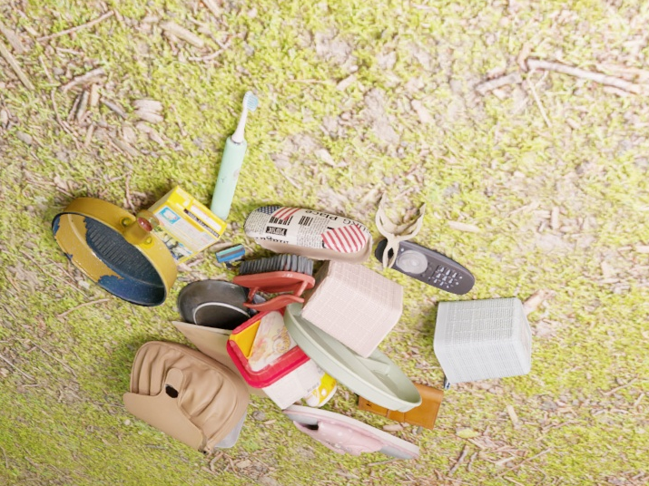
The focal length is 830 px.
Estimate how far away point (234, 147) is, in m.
1.030
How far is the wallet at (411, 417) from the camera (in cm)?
135.5
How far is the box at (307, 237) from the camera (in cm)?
107.5
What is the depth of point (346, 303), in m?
1.088
